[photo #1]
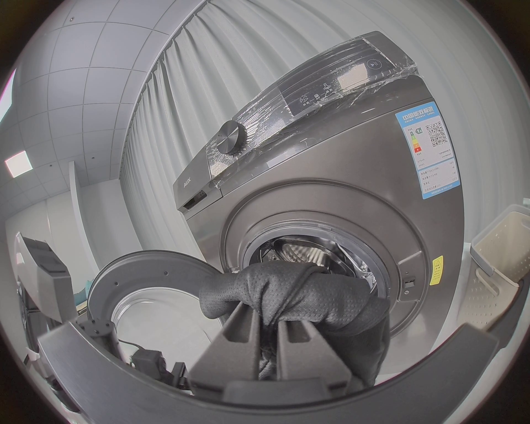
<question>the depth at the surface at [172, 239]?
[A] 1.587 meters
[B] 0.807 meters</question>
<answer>A</answer>
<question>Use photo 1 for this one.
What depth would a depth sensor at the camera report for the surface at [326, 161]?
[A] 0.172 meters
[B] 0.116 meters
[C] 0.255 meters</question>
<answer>A</answer>
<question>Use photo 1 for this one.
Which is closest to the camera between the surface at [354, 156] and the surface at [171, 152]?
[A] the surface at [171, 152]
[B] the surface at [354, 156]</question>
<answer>B</answer>
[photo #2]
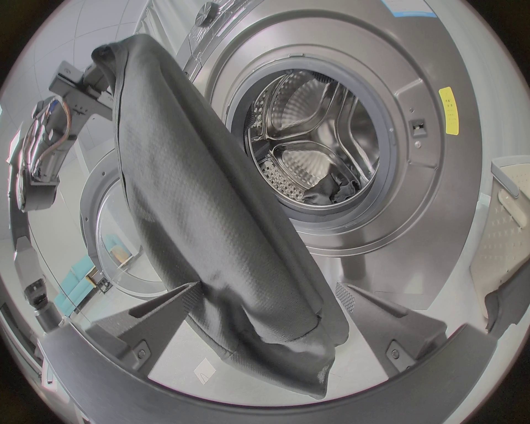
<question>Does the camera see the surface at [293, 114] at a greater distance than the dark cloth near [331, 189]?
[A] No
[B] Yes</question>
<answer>B</answer>
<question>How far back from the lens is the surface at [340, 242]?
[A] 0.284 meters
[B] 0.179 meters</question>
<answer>A</answer>
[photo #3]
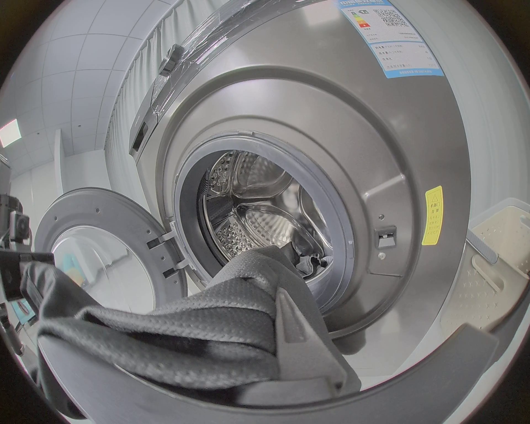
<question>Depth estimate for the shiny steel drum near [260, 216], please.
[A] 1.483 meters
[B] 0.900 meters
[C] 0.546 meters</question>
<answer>C</answer>
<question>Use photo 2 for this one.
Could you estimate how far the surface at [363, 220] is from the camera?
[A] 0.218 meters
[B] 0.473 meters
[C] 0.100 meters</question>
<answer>A</answer>
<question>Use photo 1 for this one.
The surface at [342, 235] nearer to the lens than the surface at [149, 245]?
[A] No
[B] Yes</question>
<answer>B</answer>
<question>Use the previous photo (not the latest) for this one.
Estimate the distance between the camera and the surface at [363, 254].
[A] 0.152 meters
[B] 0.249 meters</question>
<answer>B</answer>
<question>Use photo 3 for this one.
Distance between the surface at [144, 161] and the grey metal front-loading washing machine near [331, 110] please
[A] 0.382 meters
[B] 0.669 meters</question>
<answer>A</answer>
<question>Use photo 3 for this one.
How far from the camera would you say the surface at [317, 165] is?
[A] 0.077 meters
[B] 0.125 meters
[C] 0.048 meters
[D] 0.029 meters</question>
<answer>B</answer>
